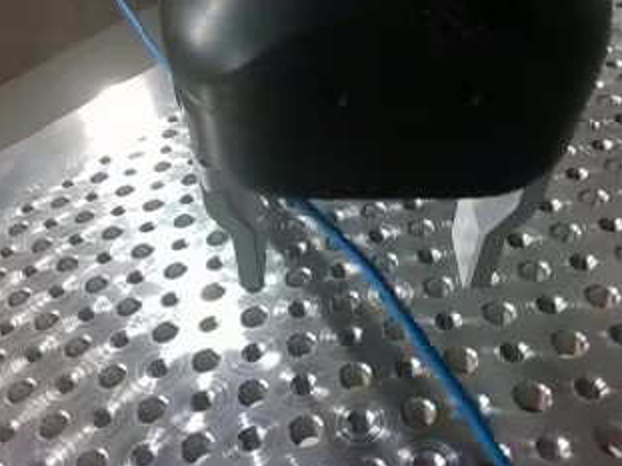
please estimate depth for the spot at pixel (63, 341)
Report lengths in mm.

195 millimetres

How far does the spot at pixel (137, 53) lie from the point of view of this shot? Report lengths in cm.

229.5 centimetres

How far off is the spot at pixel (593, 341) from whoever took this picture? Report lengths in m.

0.157 metres

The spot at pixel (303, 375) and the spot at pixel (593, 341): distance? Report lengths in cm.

7.7 centimetres

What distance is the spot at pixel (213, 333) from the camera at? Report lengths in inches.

7.3 inches

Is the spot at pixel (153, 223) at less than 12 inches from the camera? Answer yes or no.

Yes

